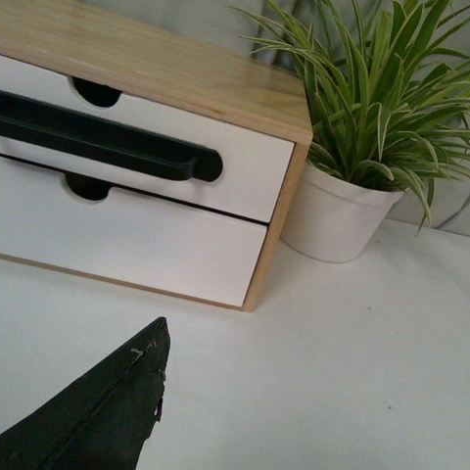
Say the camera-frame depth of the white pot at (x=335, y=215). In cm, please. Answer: approximately 49.8 cm
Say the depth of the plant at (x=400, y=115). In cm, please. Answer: approximately 41.7 cm
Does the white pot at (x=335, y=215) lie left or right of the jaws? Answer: right
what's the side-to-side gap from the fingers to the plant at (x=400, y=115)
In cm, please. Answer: right: 11.1 cm
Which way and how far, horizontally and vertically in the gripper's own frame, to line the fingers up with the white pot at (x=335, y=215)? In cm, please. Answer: right: 4.9 cm; down: 15.3 cm
